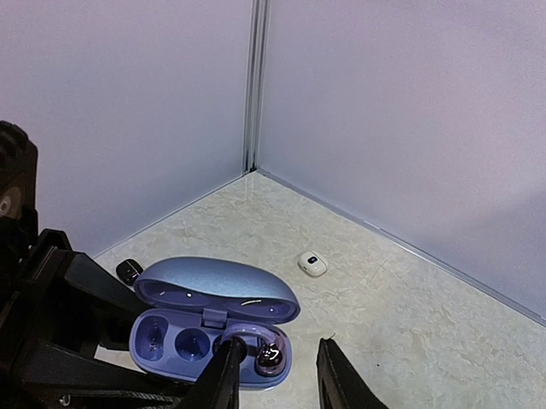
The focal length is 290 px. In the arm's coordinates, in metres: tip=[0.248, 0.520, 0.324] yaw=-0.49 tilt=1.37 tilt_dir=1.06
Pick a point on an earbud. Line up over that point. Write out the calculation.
Earbud: at (270, 364)
Going straight down, the gripper lands at: (276, 360)
Gap right in the image ≈ -0.003 m
Gap up in the image ≈ -0.001 m
Image right, in the arm's axes = (cos(yaw), sin(yaw)) = (cos(-0.49), sin(-0.49)) = (0.882, -0.471)
Image up, in the arm's axes = (-sin(yaw), cos(yaw)) = (0.471, 0.882)
Move = gap right * image right + gap up * image up = -0.003 * (0.882, -0.471) + (-0.001) * (0.471, 0.882) = (-0.003, 0.001) m
Goal = tip + move = (0.248, 0.520) + (-0.003, 0.001) = (0.245, 0.521) m
Distance to move = sqrt((-0.003)^2 + 0.001^2) = 0.003 m
Lined up before the move (within 0.02 m)? 0.003 < 0.02, so yes
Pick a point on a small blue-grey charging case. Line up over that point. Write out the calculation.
Small blue-grey charging case: at (200, 296)
Going straight down, the gripper lands at: (276, 360)
Gap right in the image ≈ -0.029 m
Gap up in the image ≈ 0.018 m
Image right, in the arm's axes = (cos(yaw), sin(yaw)) = (cos(-0.49), sin(-0.49)) = (0.882, -0.471)
Image up, in the arm's axes = (-sin(yaw), cos(yaw)) = (0.471, 0.882)
Move = gap right * image right + gap up * image up = -0.029 * (0.882, -0.471) + 0.018 * (0.471, 0.882) = (-0.017, 0.030) m
Goal = tip + move = (0.248, 0.520) + (-0.017, 0.030) = (0.231, 0.550) m
Distance to move = sqrt((-0.017)^2 + 0.030^2) = 0.034 m
Lined up before the move (within 0.02 m)? 0.034 >= 0.02, so no
